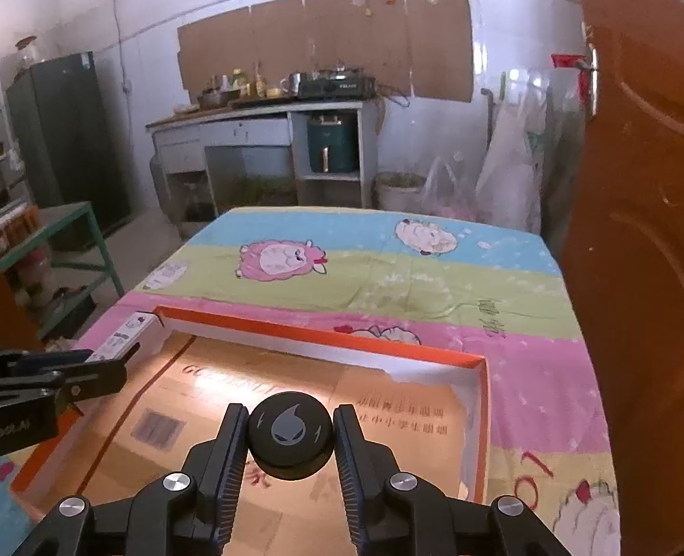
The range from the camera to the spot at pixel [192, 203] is 1.993 metres.
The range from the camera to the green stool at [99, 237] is 1.368 metres.
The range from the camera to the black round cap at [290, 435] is 0.105 metres.
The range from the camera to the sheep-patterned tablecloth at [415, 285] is 0.386 metres.
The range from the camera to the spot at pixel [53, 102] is 1.568 metres.
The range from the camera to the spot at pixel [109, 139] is 2.187 metres.
